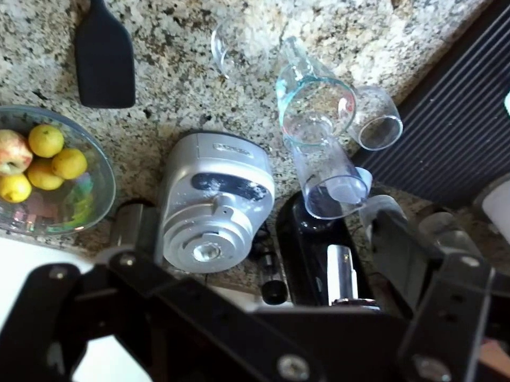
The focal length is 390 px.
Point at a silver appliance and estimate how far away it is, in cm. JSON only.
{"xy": [217, 186], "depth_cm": 66.9}
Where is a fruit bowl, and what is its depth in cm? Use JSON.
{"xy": [25, 223], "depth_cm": 72.8}
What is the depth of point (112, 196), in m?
0.71
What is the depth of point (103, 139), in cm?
75.4
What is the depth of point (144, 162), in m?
0.80
